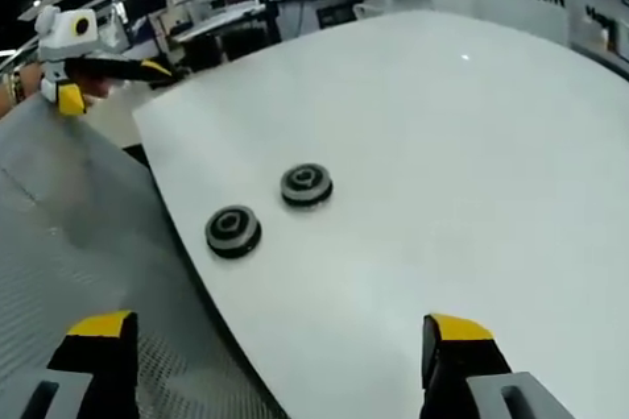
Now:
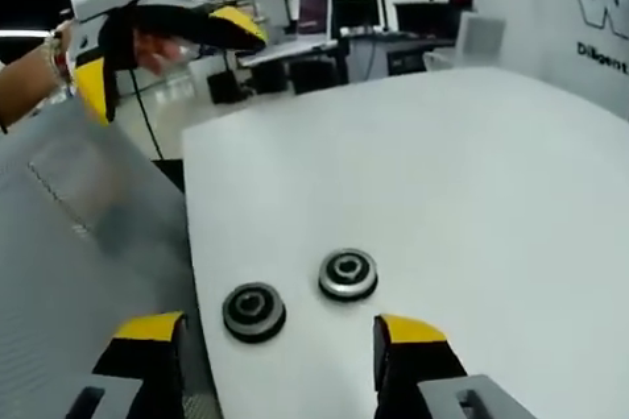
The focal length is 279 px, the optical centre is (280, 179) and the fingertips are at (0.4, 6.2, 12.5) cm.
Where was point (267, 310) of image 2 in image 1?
[243, 224]
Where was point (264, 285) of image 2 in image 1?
[238, 206]
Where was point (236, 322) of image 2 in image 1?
[218, 239]
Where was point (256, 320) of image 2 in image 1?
[235, 235]
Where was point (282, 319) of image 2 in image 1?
[258, 230]
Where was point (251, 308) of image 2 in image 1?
[230, 225]
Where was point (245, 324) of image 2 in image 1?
[227, 240]
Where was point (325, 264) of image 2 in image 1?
[284, 178]
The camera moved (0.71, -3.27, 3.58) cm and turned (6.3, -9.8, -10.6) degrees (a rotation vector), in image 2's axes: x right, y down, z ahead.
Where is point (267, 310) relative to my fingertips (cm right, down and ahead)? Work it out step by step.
In image 1: (243, 224)
Lens distortion: too large to triangulate
Depth by eye ≈ 16.6 cm
Right of the camera ≈ -0.9 cm
Down from the camera ≈ 8.5 cm
From the fingertips = (right, down, depth) - fingertips = (-0.9, 8.5, 16.6) - (0.4, 6.2, 12.5) = (-1.3, 2.3, 4.1) cm
Is that point where the fingertips would close? no
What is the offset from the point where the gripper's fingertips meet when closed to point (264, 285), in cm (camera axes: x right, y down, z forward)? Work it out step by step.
In image 1: (238, 206)
Lens distortion: too large to triangulate
Depth by eye ≈ 18.5 cm
Right of the camera ≈ -1.1 cm
Down from the camera ≈ 7.4 cm
From the fingertips = (right, down, depth) - fingertips = (-1.1, 7.4, 18.5) - (0.4, 6.2, 12.5) = (-1.5, 1.2, 6.0) cm
Is that point where the fingertips would close? no
